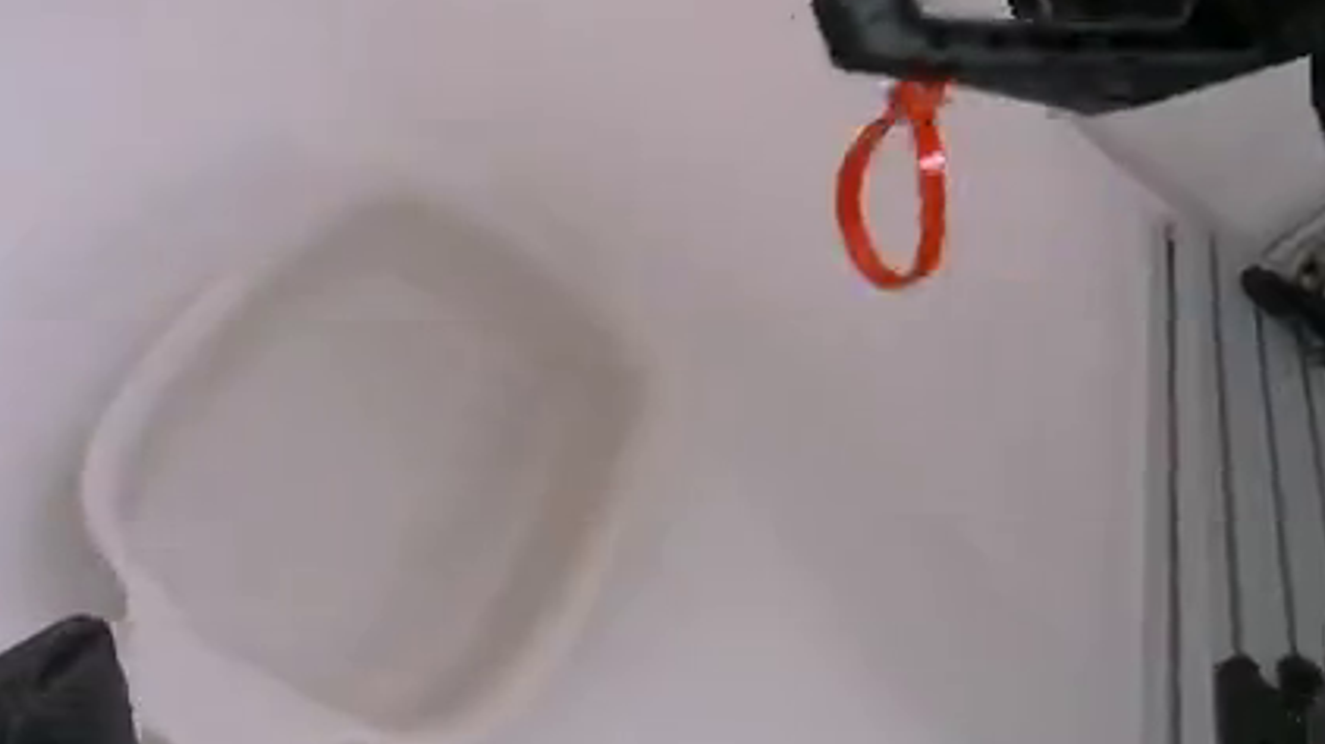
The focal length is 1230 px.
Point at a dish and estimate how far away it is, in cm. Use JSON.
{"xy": [114, 472], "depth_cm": 32.0}
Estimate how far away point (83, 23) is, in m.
0.458
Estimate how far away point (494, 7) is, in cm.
61.1
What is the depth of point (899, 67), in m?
0.210
